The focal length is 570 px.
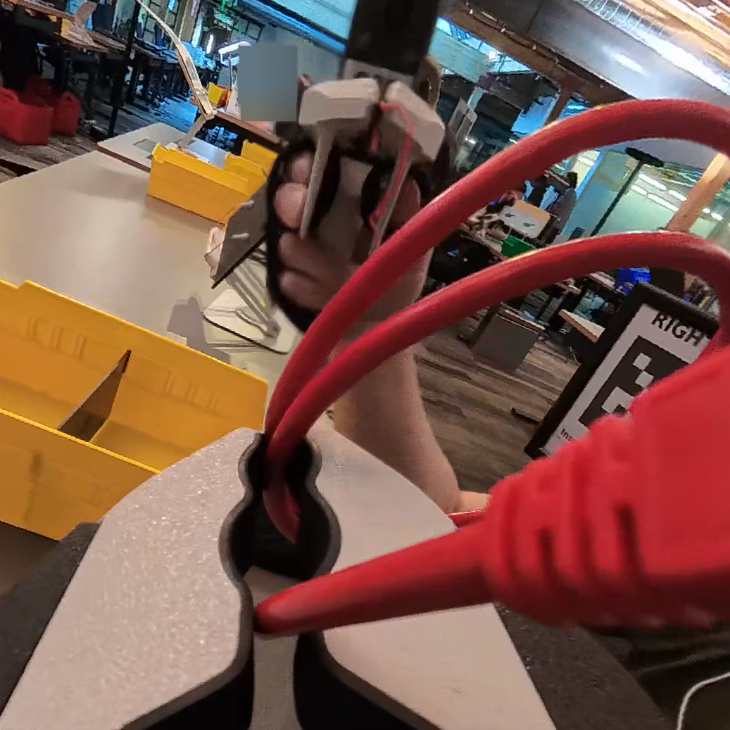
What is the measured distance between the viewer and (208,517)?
0.297ft

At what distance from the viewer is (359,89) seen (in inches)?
9.31

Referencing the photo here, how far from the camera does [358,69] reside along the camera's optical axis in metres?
0.351

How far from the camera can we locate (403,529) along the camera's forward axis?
0.093 meters

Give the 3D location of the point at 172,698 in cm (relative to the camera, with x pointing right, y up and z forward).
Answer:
(-2.3, -3.9, 5.8)

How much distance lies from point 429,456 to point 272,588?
172 millimetres

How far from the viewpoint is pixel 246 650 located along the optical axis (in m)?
0.066

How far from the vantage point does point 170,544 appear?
0.083 m

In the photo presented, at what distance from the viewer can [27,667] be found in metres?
0.059

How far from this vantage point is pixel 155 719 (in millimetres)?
56

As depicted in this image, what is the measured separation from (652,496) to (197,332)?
943 millimetres

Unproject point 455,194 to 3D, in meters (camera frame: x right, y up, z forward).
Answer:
(0.014, 0.027, 0.105)

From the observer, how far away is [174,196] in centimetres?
160.7

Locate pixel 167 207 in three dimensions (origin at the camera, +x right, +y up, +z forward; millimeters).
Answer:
(-553, 415, 1592)
